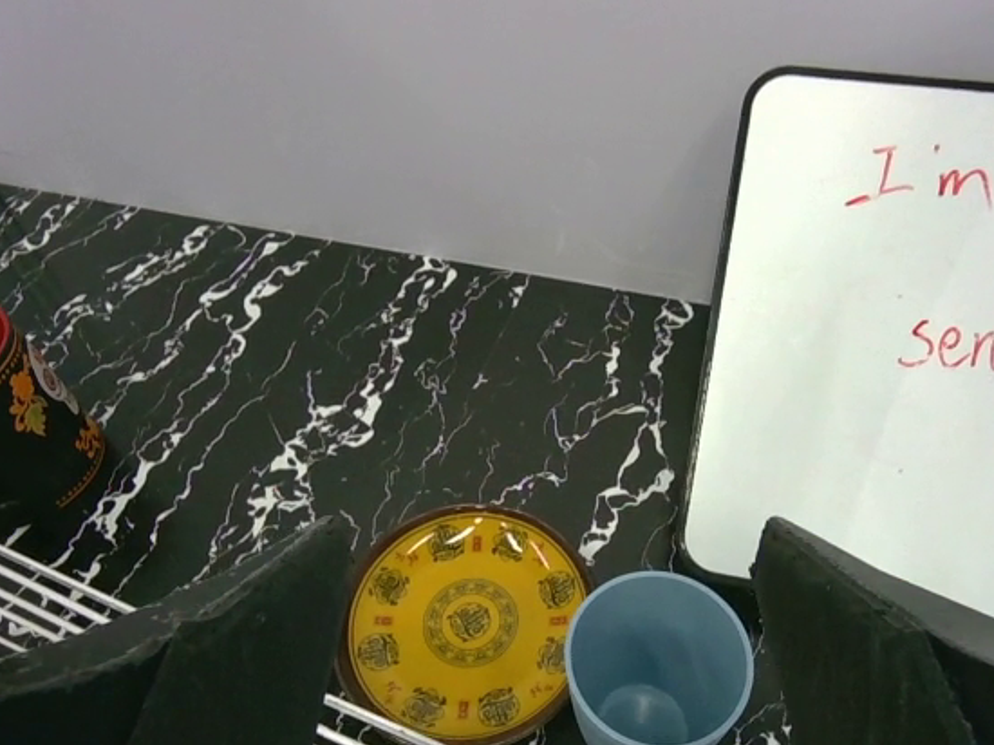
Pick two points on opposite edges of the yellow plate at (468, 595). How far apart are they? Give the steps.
Actual size ≈ 13.7 cm
Edge pixels: (439, 738), (491, 509)
Size in the image = √((491 − 439)² + (738 − 509)²) = 235 px
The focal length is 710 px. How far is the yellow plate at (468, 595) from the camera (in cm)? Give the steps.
Distance from the camera = focal length × actual size / size in the image = 710 × 13.7 / 235 = 41.4 cm
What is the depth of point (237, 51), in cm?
52.9
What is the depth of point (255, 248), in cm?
64.9
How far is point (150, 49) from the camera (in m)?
0.550
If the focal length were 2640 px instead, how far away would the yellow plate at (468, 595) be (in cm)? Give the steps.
Distance from the camera = focal length × actual size / size in the image = 2640 × 13.7 / 235 = 153.9 cm
